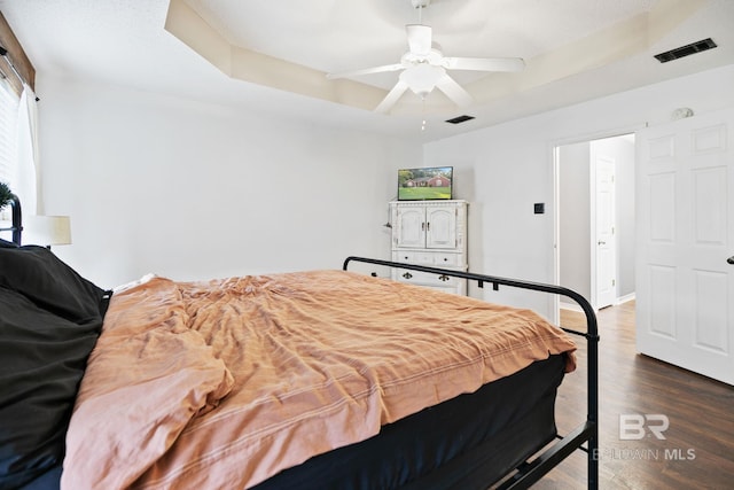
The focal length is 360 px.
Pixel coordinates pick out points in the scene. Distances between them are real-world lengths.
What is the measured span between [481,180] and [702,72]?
2.13 m

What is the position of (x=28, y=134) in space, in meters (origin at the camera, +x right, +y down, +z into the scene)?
(-2.33, -0.76, 2.45)

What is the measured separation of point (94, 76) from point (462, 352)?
3.43 meters

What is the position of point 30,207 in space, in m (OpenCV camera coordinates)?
(-2.35, -0.26, 2.48)

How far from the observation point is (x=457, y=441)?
3.54 feet

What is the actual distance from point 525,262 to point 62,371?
404cm

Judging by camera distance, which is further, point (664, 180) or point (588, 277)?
point (588, 277)

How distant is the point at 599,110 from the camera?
335 centimetres

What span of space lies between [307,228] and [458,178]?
2.11m

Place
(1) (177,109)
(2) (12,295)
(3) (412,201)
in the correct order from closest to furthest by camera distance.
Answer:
(2) (12,295), (1) (177,109), (3) (412,201)

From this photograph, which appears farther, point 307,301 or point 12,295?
point 307,301

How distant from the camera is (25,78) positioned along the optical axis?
246 cm

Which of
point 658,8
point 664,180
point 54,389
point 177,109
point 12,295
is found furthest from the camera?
point 177,109

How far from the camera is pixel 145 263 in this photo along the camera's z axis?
320 centimetres

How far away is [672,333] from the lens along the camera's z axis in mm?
2766

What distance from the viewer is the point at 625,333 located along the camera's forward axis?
362 centimetres

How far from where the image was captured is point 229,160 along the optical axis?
11.8ft

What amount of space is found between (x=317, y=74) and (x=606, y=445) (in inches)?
136

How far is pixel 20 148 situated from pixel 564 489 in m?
3.75

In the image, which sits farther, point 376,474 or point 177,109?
point 177,109

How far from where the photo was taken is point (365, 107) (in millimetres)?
3650

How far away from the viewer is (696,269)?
2.63 m

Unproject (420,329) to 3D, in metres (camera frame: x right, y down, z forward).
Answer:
(0.19, 0.31, 1.28)
